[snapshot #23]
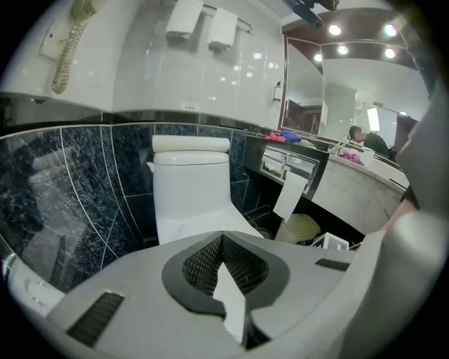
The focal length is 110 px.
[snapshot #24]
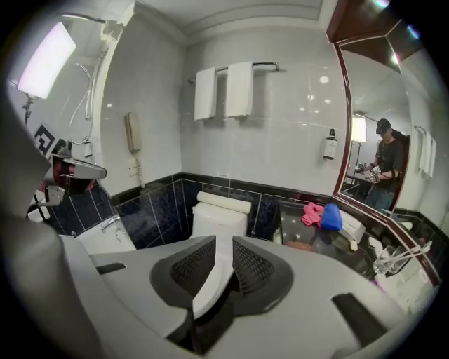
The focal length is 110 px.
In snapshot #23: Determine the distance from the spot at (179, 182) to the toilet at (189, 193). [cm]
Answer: about 6.9 cm
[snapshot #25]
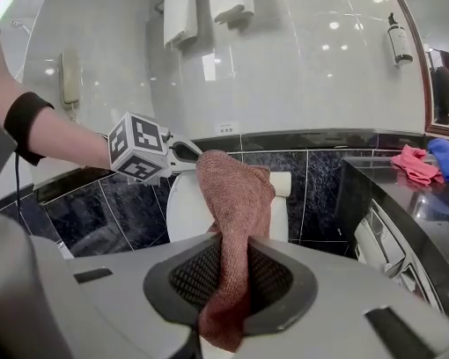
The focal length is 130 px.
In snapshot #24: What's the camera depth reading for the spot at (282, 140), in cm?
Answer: about 54.1 cm
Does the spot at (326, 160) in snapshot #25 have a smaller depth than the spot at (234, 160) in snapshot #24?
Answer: yes
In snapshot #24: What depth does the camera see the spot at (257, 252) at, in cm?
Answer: about 7.0 cm
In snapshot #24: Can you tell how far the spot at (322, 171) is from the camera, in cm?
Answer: about 49.2 cm
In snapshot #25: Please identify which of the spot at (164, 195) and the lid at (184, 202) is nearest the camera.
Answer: the lid at (184, 202)
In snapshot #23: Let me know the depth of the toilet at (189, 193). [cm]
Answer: about 46.0 cm
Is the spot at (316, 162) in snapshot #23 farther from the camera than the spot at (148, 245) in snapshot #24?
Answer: no
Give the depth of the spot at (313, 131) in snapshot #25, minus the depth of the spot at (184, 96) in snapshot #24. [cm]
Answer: -32.5 cm
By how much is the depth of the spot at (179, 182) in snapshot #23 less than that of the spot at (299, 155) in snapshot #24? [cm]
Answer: 9.8 cm
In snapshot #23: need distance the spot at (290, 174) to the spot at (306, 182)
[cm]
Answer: about 8.3 cm
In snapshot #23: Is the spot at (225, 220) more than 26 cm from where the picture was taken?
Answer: yes
